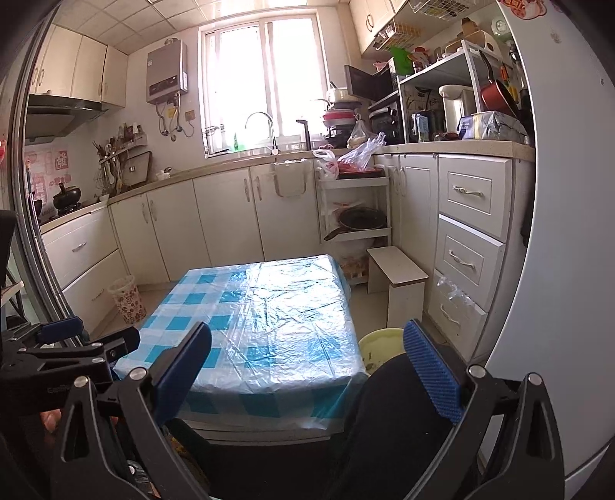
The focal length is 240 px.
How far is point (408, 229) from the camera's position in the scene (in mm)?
1046

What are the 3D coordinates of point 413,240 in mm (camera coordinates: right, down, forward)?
(482, -81, 1010)

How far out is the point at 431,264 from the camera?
868 mm

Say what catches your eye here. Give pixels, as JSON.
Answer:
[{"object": "white fridge wall", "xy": [568, 269]}]

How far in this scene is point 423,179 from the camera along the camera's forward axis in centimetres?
82.1

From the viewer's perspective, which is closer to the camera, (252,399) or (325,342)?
(252,399)

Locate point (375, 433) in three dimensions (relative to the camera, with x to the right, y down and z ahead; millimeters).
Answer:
(63, 165, 170)

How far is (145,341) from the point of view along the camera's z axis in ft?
1.36

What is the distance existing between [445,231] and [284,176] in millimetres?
822

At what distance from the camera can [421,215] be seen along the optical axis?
0.89 metres

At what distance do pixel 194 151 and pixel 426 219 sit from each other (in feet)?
5.78

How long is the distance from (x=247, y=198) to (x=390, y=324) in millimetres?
1025

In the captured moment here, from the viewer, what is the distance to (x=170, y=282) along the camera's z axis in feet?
4.89

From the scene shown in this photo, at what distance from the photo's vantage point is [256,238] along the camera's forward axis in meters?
1.43

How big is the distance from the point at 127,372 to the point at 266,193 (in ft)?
3.86

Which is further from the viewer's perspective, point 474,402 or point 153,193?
point 153,193

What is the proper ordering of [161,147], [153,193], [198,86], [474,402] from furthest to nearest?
[161,147]
[198,86]
[153,193]
[474,402]

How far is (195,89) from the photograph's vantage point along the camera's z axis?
143.1 centimetres
